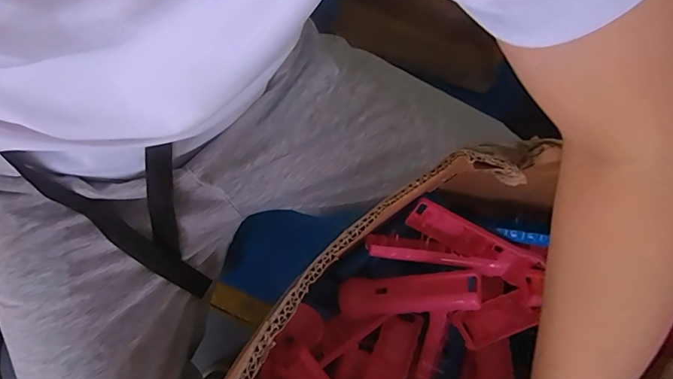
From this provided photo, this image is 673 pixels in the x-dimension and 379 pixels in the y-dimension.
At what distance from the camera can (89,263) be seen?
41.4cm

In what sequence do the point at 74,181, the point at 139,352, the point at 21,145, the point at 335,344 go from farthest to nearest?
the point at 335,344
the point at 139,352
the point at 74,181
the point at 21,145

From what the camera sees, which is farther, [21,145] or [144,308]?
[144,308]

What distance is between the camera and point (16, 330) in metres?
0.399

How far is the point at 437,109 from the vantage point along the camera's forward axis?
0.541 metres

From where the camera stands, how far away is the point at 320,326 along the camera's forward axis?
1.665 feet

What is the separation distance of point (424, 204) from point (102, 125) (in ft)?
1.168

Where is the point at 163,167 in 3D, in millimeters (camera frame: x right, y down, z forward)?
(-157, -20, 395)

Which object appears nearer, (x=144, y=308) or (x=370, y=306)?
(x=144, y=308)

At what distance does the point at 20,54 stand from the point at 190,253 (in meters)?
0.272

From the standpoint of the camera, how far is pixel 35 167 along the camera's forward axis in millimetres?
370

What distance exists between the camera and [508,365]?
0.555m

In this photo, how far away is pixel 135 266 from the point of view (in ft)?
1.434

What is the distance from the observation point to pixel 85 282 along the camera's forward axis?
41.1 centimetres

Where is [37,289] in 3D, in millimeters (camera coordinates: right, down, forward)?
(-276, 93, 392)

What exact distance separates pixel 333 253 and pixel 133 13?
182mm

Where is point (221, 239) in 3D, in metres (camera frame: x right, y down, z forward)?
(-0.132, 0.057, 0.506)

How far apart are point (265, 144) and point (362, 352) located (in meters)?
0.279

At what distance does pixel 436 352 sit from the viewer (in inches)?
20.47

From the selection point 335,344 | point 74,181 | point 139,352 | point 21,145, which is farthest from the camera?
point 335,344

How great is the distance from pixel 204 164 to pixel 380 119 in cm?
20.4

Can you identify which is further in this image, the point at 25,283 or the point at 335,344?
the point at 335,344

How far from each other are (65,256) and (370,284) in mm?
326
